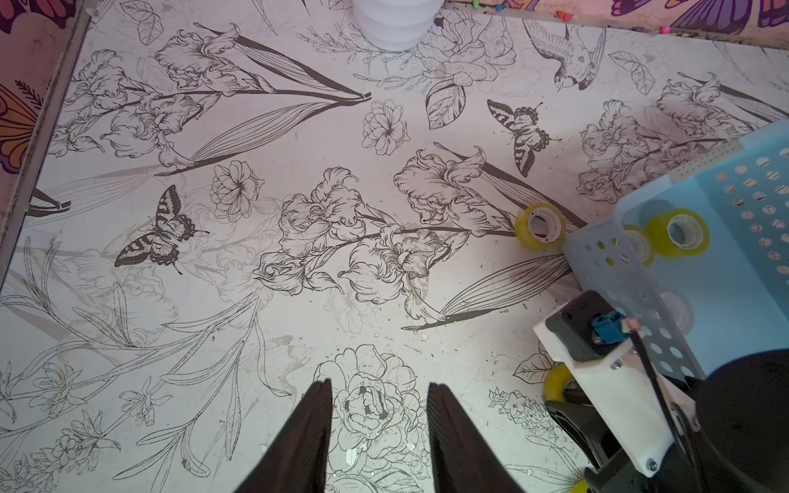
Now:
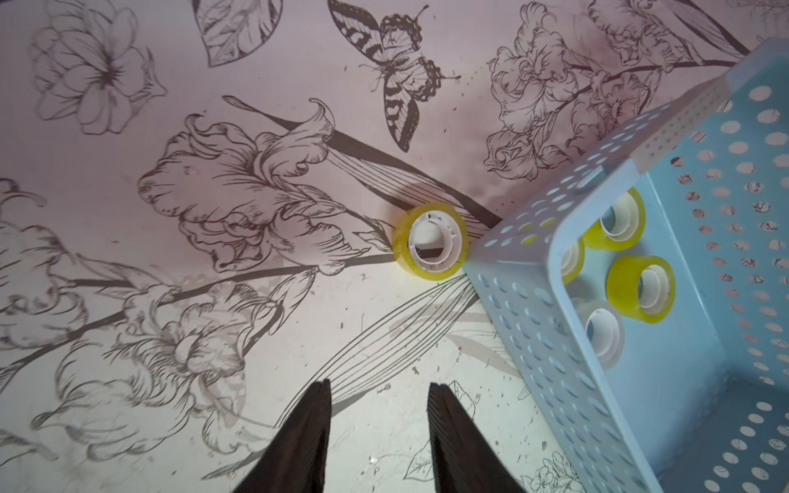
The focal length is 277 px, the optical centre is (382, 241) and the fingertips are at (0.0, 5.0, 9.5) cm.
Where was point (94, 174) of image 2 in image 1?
[377, 171]
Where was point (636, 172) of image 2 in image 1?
[670, 181]
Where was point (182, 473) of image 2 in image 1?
[392, 321]
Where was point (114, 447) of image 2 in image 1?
[366, 296]
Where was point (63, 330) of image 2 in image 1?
[355, 235]
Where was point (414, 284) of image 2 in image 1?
[526, 252]
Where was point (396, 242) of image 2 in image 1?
[517, 225]
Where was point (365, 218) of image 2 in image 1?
[499, 209]
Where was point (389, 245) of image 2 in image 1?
[512, 227]
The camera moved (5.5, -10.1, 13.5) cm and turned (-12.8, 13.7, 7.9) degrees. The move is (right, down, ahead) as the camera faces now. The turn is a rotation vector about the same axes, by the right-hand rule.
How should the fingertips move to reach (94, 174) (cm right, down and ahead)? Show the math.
Match in image 1: (377, 171)
Lens distortion: small
With the camera's turn undone = (377, 171) rotated by (12.8, -13.7, -7.9) degrees = (290, 102)
Parallax in x = 290 - 94 = 196 px
Pixels from centre = 290 - 382 = -92 px
Depth = (focal length * move right - pixels from centre * move ahead) / parallax = (277 * 5.5 - (-92) * 13.5) / 196 = (1523.5 - (-1242)) / 196 = 2765.5 / 196 = 14.1 cm
Right of the camera: about -14.6 cm
Down from the camera: about -3.2 cm
Offset = (right, down, depth) - fingertips = (-14.6, -3.2, 14.1) - (0.0, 5.0, 9.5) = (-14.6, -8.2, 4.6) cm
Between the fingers? no
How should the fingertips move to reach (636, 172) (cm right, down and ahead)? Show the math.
Match in image 1: (670, 181)
Lens distortion: small
With the camera's turn undone = (670, 181) rotated by (12.8, -13.7, -7.9) degrees = (561, 98)
Parallax in x = 561 - 636 = -75 px
Pixels from centre = 561 - 382 = 179 px
Depth = (focal length * move right - pixels from centre * move ahead) / parallax = (277 * 5.5 - 179 * 13.5) / (-75) = (1523.5 - 2416.5) / (-75) = -893 / (-75) = 11.9 cm
Right of the camera: about 11.0 cm
Down from the camera: about -2.8 cm
Offset = (right, down, depth) - fingertips = (11.0, -2.8, 11.9) - (0.0, 5.0, 9.5) = (11.0, -7.8, 2.4) cm
Between the fingers? no
